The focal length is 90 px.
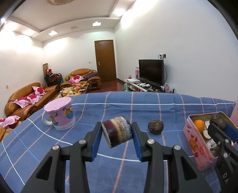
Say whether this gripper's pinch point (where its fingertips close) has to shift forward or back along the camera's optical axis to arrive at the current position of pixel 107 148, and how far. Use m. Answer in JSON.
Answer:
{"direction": "forward", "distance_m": 0.056}

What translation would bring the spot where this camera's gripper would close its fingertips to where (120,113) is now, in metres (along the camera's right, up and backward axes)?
(0.013, -0.005, -0.157)

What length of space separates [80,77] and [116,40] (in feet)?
7.888

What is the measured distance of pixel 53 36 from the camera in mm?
2676

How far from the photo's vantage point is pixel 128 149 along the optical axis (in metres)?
0.181

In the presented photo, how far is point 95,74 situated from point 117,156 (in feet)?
11.594

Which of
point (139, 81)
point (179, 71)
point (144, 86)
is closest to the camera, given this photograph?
point (179, 71)

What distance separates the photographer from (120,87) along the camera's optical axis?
340.9 cm

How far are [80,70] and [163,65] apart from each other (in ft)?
10.699

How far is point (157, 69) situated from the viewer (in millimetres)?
1404

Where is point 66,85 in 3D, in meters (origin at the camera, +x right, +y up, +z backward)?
(-1.763, 0.580, -2.867)

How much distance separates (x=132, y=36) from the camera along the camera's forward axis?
218.2cm

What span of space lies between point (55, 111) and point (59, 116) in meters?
0.018

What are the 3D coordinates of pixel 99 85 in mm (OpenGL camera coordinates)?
(-606, 601, -3228)

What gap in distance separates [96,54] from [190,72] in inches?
152.17

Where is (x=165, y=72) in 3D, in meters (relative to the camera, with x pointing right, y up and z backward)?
(0.876, 0.512, -1.395)

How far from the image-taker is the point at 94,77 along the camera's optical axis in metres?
3.125

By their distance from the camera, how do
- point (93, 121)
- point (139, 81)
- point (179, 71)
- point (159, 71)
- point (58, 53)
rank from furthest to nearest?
point (58, 53), point (139, 81), point (159, 71), point (179, 71), point (93, 121)

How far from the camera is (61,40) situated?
9.687 feet

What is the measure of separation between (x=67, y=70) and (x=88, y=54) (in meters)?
1.203

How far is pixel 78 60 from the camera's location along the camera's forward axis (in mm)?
3563

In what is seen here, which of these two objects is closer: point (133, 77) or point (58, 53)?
point (133, 77)

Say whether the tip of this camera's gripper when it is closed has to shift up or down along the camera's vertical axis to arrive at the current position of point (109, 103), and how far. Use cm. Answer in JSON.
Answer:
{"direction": "up", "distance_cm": 2.8}

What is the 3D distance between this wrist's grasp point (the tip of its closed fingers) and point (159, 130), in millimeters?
137

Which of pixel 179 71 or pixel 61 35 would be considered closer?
pixel 179 71

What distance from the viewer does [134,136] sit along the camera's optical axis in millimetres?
95
